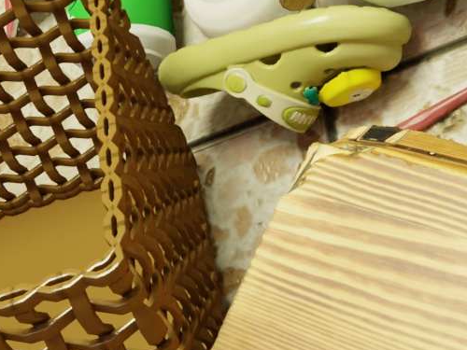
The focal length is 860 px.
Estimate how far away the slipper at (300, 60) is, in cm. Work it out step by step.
Edge pixels: (171, 93), (408, 20)
True size parallel to the image plane: about 17.9 cm
Apparent size = sqrt((408 - 171)^2 + (93 - 20)^2) = 248 px
Distance from the camera = focal length * true size / apparent size = 860 * 17.9 / 248 = 62.1 cm
